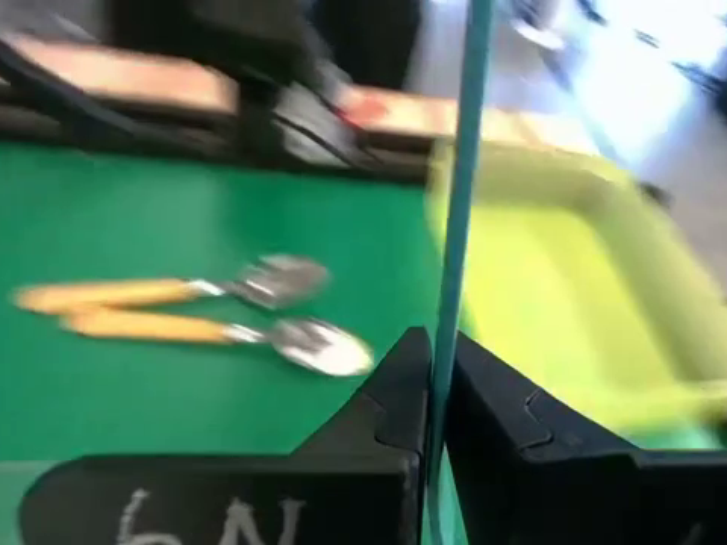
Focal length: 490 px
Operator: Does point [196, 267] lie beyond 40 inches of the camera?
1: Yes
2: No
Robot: 2
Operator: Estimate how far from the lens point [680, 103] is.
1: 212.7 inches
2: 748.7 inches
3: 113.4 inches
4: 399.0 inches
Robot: 3
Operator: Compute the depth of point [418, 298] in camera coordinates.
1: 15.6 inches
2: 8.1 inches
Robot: 1
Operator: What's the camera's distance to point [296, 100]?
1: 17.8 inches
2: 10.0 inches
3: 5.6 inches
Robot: 1
